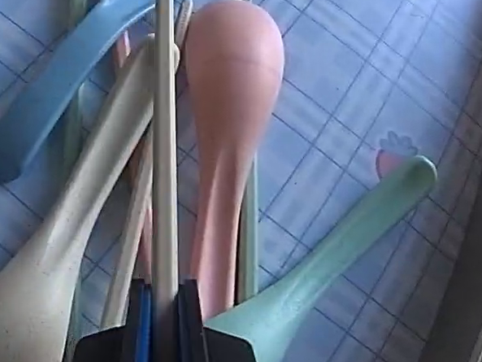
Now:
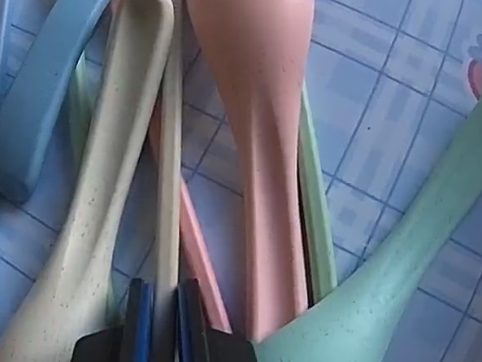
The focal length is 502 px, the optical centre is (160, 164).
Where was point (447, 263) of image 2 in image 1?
[337, 292]
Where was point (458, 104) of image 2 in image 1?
[365, 180]
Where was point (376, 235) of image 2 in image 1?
[289, 263]
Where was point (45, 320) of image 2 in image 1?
[26, 285]
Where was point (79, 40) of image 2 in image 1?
[91, 63]
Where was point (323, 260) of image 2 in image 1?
[249, 274]
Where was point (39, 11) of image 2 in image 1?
[50, 25]
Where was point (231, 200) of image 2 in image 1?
[184, 216]
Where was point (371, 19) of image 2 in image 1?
[312, 103]
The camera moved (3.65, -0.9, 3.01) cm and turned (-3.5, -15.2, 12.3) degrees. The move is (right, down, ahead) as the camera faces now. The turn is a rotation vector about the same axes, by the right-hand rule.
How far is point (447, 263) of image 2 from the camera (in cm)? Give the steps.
Match in image 1: (337, 292)
Lens distortion: too large to triangulate
Depth by eye: about 11.8 cm
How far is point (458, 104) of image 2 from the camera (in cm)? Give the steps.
Match in image 1: (365, 180)
Lens distortion: too large to triangulate
Depth by eye: about 12.7 cm
